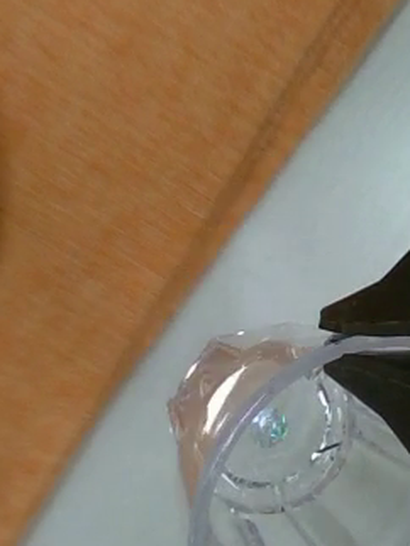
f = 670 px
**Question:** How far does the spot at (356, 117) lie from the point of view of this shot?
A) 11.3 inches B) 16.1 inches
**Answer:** A

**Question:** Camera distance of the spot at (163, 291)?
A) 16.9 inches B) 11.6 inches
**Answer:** B

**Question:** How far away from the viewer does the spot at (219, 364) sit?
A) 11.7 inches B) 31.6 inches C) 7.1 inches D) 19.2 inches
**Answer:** A

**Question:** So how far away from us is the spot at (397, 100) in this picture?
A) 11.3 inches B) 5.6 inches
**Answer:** A

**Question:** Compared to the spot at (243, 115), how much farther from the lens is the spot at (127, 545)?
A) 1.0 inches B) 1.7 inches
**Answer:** B

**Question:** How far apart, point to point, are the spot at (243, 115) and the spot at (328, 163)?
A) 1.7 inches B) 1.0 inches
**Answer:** A

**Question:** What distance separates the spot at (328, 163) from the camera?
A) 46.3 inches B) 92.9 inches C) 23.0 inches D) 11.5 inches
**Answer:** D

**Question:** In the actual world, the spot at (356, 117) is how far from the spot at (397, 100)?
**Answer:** 0.7 inches

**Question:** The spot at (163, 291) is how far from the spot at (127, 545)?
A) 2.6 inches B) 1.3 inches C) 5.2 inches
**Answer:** C

